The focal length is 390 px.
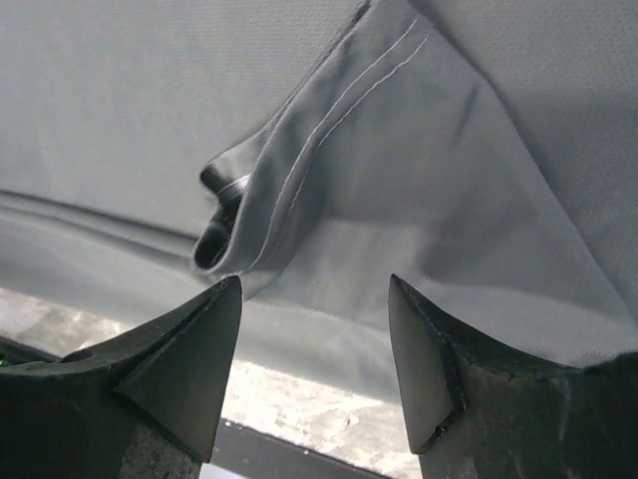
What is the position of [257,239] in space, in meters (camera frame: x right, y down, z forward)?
(-0.030, 0.001, 0.170)

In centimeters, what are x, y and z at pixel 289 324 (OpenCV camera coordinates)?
(-2.2, 5.0, 22.7)

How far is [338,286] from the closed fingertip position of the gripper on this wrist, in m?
0.045

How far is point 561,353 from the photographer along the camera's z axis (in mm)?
168

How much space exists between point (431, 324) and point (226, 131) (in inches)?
4.51

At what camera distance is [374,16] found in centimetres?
11.6

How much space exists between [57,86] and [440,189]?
18.1cm

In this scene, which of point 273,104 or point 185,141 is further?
point 185,141

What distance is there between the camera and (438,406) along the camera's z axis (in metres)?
0.080

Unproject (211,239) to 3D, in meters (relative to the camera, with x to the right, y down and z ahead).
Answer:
(-0.053, 0.001, 0.180)

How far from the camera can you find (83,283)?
0.297m

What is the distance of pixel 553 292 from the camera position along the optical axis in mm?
151

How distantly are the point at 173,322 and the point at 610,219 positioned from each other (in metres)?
0.137

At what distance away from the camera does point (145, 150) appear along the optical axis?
0.611 feet

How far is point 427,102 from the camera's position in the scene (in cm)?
12.4

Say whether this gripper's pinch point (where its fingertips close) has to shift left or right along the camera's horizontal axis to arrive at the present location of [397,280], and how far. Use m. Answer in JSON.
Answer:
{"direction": "right", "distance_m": 0.030}

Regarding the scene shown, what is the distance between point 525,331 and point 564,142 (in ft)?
0.284

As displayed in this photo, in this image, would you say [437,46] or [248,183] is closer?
[437,46]

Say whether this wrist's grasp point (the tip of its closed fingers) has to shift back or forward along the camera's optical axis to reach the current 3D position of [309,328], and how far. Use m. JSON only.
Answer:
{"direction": "forward", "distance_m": 0.073}

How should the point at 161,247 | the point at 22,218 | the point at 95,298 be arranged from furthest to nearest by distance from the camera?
the point at 95,298 → the point at 22,218 → the point at 161,247

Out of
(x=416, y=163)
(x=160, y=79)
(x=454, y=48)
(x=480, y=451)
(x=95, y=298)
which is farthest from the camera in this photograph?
(x=95, y=298)

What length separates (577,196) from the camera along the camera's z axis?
0.414 feet

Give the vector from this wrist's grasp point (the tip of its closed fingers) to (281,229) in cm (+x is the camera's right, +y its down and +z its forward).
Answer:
(-1.4, -2.2, 2.1)

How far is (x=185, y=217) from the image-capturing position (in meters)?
0.204

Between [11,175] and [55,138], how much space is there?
0.220 ft

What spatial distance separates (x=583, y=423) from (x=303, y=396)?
0.848 ft

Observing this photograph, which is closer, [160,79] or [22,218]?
[160,79]
